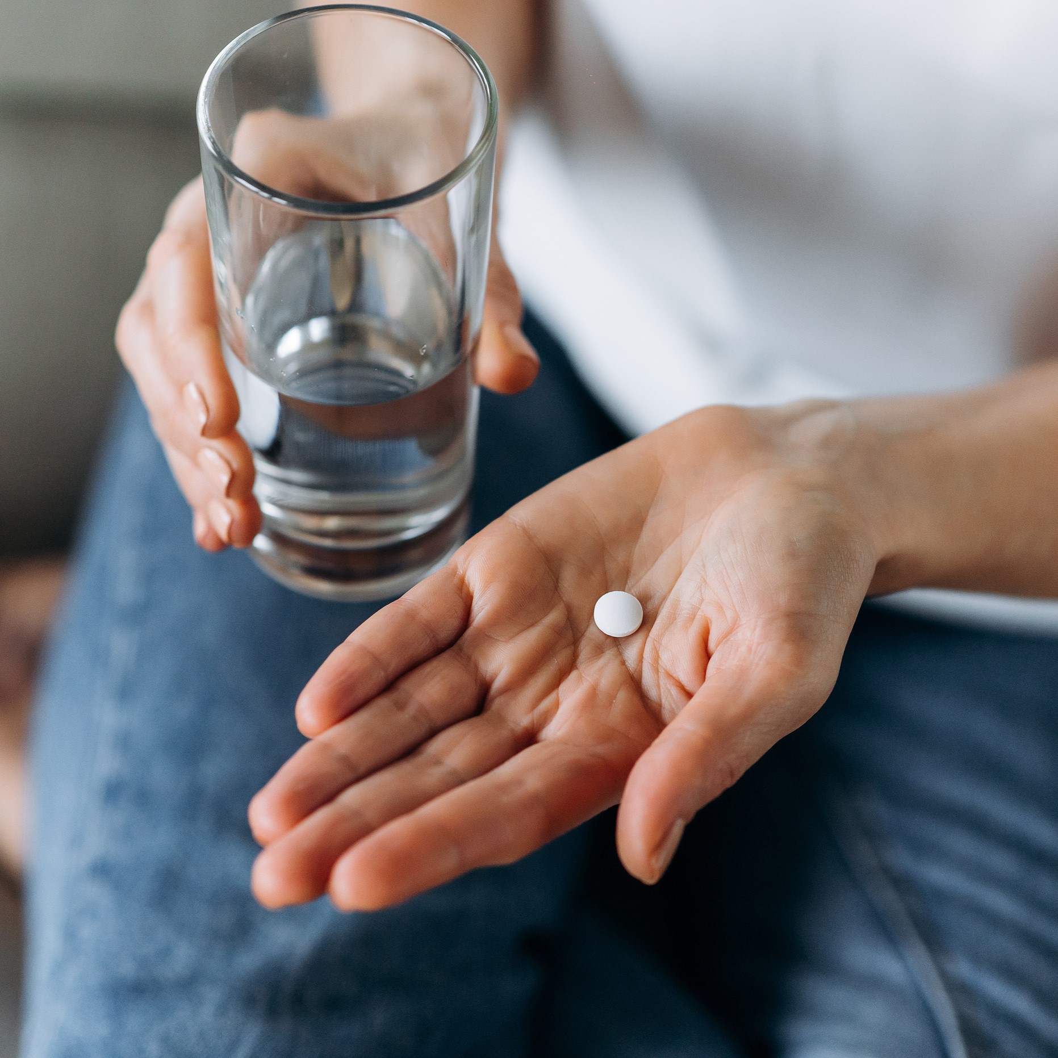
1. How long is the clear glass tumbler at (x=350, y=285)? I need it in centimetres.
around 13.5 centimetres
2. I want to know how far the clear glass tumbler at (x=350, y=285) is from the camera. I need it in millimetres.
around 388 millimetres
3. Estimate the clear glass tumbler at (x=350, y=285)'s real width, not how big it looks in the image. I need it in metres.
around 0.060 metres
